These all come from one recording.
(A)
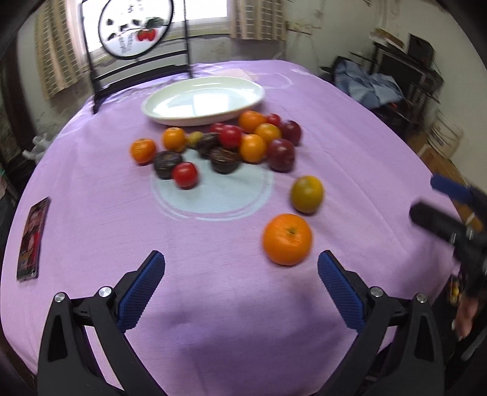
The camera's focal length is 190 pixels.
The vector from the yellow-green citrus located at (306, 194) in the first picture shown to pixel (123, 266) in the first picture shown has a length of 203 millimeters.
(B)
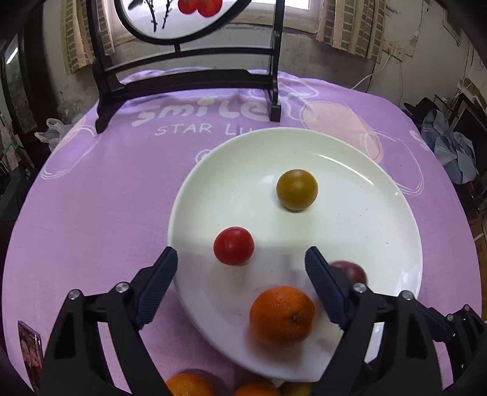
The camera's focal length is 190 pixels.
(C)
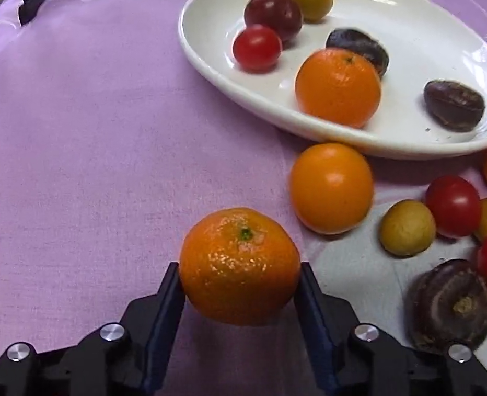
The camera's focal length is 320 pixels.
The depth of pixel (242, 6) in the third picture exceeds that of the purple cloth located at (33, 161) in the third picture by 72 millimeters.
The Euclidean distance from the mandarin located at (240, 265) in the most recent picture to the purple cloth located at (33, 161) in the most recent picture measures 153 millimeters.
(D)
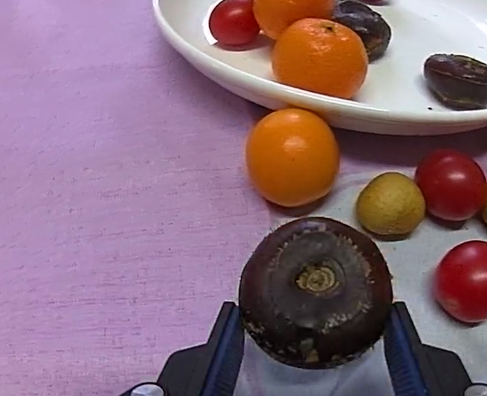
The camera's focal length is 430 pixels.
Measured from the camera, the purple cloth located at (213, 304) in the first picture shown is 141 millimeters away.
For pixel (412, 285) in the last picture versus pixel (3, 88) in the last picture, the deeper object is pixel (3, 88) in the last picture.
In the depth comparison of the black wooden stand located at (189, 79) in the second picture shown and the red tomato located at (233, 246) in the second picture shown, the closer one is the red tomato.
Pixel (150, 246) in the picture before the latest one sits 142 millimeters from the camera.
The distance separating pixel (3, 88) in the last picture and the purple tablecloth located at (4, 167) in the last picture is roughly 73 millimeters.
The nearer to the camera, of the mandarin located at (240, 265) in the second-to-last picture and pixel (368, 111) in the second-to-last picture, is the mandarin located at (240, 265) in the second-to-last picture.
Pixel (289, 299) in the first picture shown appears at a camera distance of 143 millimeters.
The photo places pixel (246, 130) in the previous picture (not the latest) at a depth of 179 millimeters.
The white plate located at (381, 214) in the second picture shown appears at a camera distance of 178 millimeters.
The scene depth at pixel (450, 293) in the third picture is 105 millimeters.
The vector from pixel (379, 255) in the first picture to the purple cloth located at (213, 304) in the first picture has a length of 180 millimeters.
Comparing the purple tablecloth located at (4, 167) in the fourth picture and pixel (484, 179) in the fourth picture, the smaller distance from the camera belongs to pixel (484, 179) in the fourth picture.
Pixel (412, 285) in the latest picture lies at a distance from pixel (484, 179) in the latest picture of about 55 millimeters.
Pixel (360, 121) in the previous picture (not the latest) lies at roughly 152 millimeters from the camera.
